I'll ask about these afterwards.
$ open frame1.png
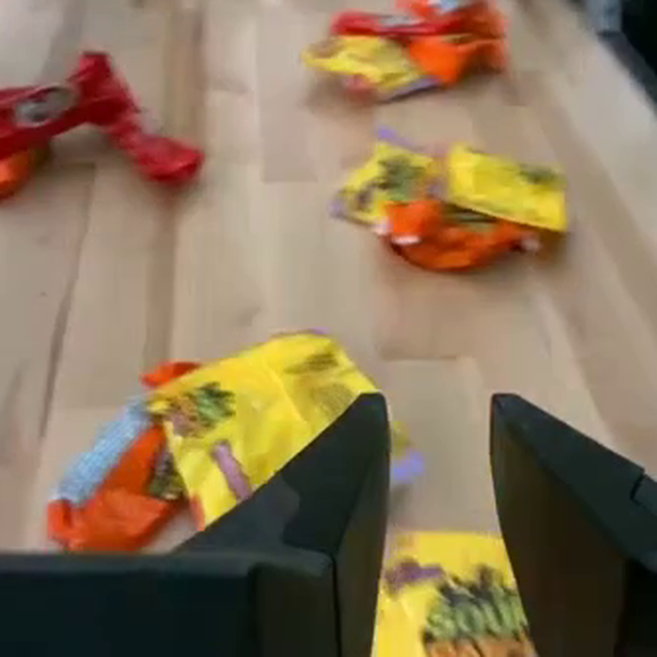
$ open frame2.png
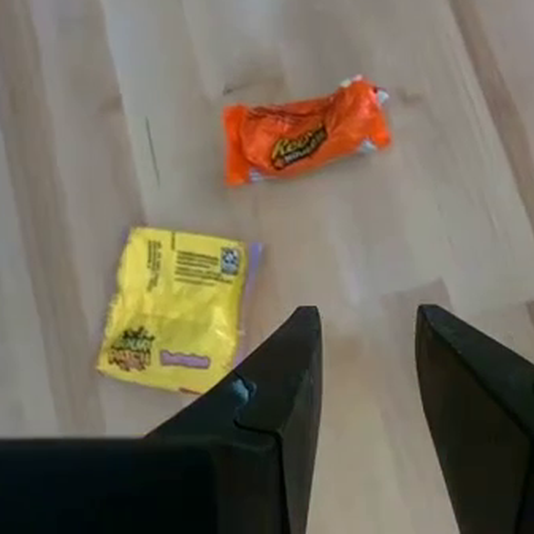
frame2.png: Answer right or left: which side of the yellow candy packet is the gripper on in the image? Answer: right
